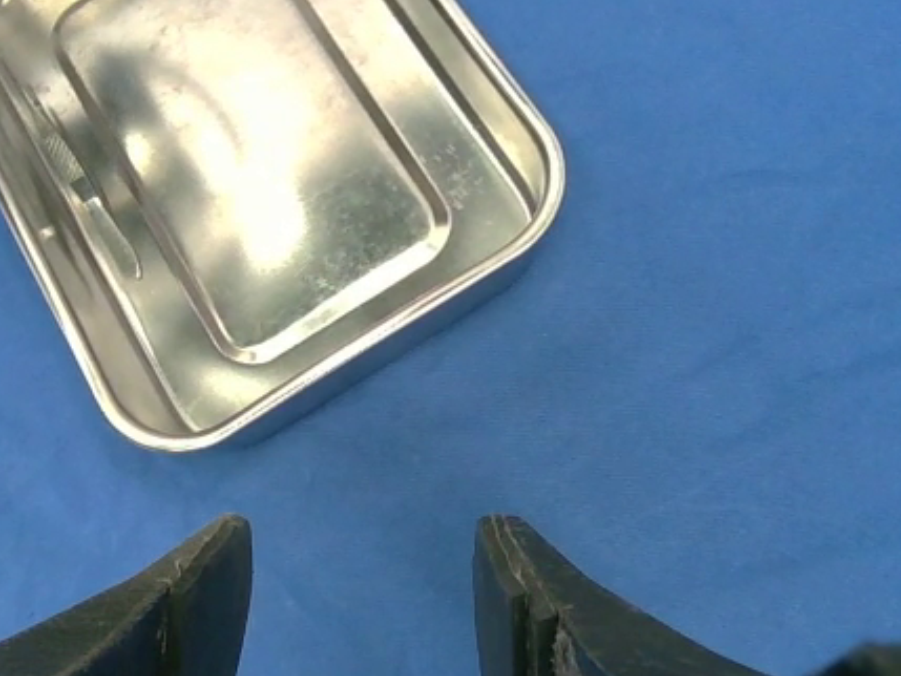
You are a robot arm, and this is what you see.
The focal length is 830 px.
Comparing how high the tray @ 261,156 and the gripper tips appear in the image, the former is higher.
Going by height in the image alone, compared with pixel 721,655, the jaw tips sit higher.
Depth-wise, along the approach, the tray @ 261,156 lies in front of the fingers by 19 cm.
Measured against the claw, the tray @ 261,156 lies left.
